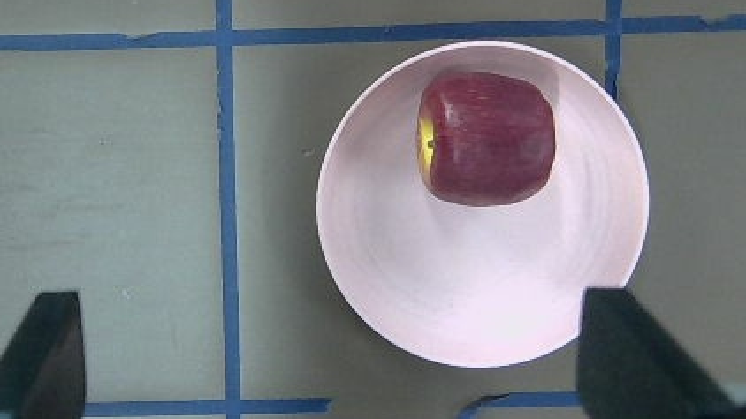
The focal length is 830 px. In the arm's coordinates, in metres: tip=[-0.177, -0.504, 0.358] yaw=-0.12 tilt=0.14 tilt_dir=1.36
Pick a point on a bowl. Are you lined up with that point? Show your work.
Bowl: pixel (469, 285)
Where the gripper would land: (294, 138)
Offset right in the picture ≈ 0.108 m
Offset up in the picture ≈ -0.093 m
Picture right, in the arm's axes = (cos(yaw), sin(yaw)) = (cos(-0.12), sin(-0.12)) = (0.993, -0.120)
Picture up, in the arm's axes = (-sin(yaw), cos(yaw)) = (0.120, 0.993)
Move = offset right * picture right + offset up * picture up = 0.108 * (0.993, -0.120) + (-0.093) * (0.120, 0.993) = (0.096, -0.105) m
Goal = tip + move = (-0.177, -0.504) + (0.096, -0.105) = (-0.081, -0.609) m
Distance to move = sqrt(0.096^2 + (-0.105)^2) = 0.142 m
Lined up (within 0.02 m)? 0.142 >= 0.02, so no
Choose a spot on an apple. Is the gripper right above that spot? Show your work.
Apple: pixel (485, 126)
Where the gripper would land: (294, 138)
Offset right in the picture ≈ 0.099 m
Offset up in the picture ≈ 0.013 m
Picture right, in the arm's axes = (cos(yaw), sin(yaw)) = (cos(-0.12), sin(-0.12)) = (0.993, -0.120)
Picture up, in the arm's axes = (-sin(yaw), cos(yaw)) = (0.120, 0.993)
Move = offset right * picture right + offset up * picture up = 0.099 * (0.993, -0.120) + 0.013 * (0.120, 0.993) = (0.100, 0.001) m
Goal = tip + move = (-0.177, -0.504) + (0.100, 0.001) = (-0.077, -0.503) m
Distance to move = sqrt(0.100^2 + 0.001^2) = 0.100 m
Lined up (within 0.02 m)? 0.100 >= 0.02, so no
